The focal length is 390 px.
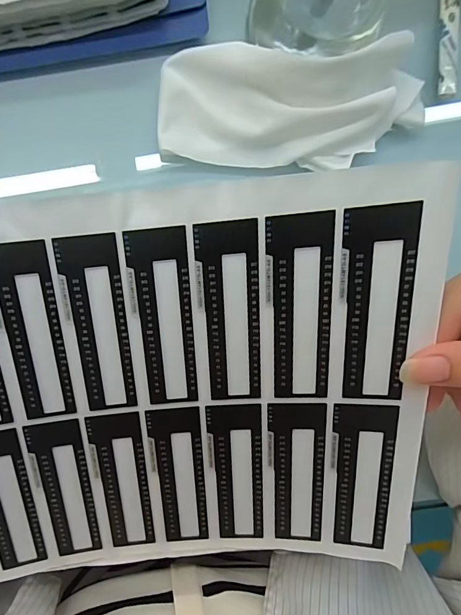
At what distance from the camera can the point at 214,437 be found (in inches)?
8.12

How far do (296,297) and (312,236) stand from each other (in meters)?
0.028

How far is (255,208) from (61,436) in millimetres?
149

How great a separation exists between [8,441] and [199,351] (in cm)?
11.0

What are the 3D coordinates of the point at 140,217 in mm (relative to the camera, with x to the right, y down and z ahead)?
(-42, -39, 182)

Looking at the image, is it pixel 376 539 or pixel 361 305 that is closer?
pixel 361 305

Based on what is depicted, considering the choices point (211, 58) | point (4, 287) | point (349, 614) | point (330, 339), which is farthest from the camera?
point (211, 58)

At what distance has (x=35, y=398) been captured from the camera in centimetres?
18.2

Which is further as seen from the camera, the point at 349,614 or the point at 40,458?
the point at 349,614

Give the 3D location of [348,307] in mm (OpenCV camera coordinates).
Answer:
(51, 3, 193)

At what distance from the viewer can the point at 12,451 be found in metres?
0.181

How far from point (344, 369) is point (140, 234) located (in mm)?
116

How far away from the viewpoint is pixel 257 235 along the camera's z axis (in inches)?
7.44

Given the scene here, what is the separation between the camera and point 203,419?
0.668 feet

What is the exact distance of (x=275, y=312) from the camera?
7.70 inches

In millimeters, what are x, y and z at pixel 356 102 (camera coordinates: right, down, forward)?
(74, -123, 288)

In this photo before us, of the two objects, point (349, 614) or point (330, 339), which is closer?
point (330, 339)

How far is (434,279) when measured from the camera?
185mm

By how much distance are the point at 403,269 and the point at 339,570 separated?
0.218m

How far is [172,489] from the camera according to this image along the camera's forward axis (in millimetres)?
208

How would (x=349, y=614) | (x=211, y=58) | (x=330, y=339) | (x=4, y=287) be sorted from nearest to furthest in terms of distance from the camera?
(x=4, y=287)
(x=330, y=339)
(x=349, y=614)
(x=211, y=58)

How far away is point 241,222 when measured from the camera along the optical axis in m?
0.188

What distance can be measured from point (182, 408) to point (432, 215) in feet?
0.454
